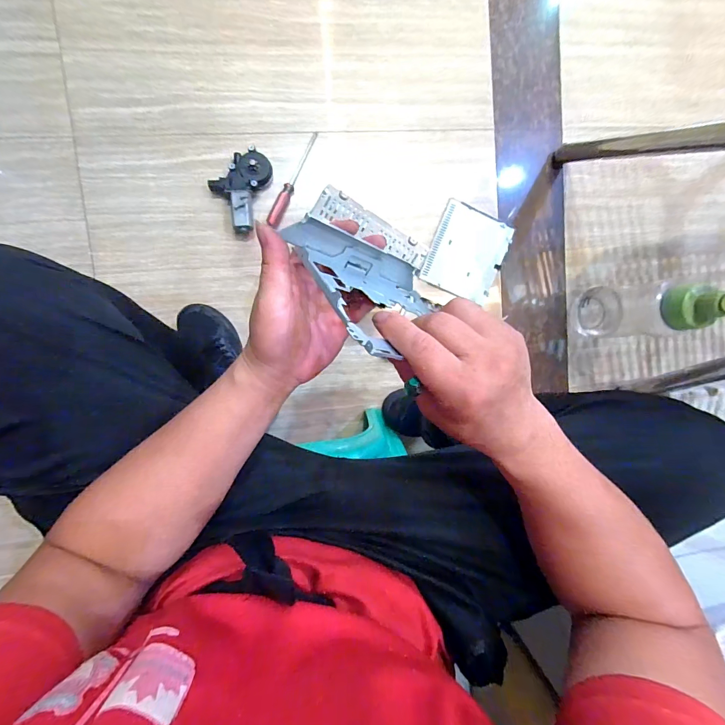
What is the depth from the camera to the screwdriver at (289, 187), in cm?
70.3
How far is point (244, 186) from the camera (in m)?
0.653
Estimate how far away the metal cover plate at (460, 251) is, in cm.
75.6
